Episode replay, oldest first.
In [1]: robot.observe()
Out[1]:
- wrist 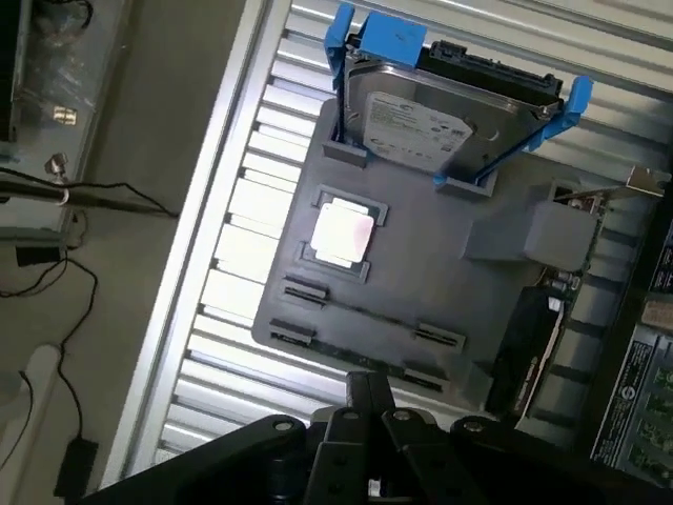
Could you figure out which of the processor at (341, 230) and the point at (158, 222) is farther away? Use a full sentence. Of the pair the processor at (341, 230) and the point at (158, 222), the one farther out is the point at (158, 222).
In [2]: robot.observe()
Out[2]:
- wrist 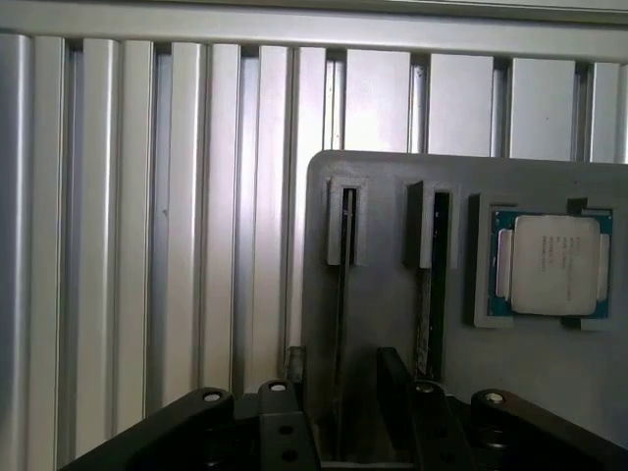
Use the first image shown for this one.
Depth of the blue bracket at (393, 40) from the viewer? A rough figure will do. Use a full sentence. The blue bracket at (393, 40) appears at a camera distance of 178 millimetres.
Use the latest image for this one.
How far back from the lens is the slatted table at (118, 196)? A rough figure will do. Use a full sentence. The distance from the camera to the slatted table at (118, 196) is 179 millimetres.
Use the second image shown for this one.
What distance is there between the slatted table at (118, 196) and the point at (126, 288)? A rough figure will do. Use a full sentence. The distance from the slatted table at (118, 196) to the point at (126, 288) is 43 millimetres.
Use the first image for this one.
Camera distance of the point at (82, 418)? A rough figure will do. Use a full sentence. By my estimate, the point at (82, 418) is 1245 millimetres from the camera.
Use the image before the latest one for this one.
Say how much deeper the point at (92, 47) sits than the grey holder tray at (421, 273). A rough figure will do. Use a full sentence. Along the optical axis, the point at (92, 47) is offset behind the grey holder tray at (421, 273) by 756 millimetres.
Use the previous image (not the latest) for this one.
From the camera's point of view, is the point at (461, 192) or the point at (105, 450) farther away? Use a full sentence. Comparing the point at (461, 192) and the point at (105, 450), the more distant object is the point at (105, 450).
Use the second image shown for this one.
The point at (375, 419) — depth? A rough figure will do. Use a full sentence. The point at (375, 419) has a depth from the camera of 174 millimetres.
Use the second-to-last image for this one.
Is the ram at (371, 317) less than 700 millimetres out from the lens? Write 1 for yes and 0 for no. 1
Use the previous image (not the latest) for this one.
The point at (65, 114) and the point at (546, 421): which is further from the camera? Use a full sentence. Of the pair the point at (65, 114) and the point at (546, 421), the one farther out is the point at (65, 114).
